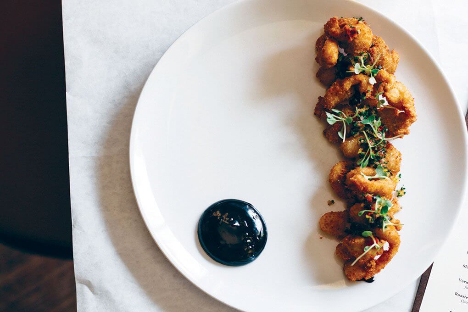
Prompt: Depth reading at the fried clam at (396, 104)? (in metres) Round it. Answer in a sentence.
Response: It's roughly 0.50 m from the lens.

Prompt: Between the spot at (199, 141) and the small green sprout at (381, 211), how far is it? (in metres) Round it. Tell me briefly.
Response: About 0.16 m apart.

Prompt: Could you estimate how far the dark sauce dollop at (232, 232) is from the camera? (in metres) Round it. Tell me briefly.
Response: 0.51 m, roughly.

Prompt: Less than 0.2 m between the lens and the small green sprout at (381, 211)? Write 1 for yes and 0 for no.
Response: 0

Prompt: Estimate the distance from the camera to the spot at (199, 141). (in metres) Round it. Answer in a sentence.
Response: I'd estimate 0.52 m.

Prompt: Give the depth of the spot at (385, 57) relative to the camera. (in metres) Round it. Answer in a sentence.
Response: It's about 0.51 m away.

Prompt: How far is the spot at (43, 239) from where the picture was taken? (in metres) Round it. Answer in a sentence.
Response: The depth is 0.55 m.

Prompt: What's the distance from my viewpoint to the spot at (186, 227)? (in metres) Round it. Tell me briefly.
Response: 0.52 m from the camera.

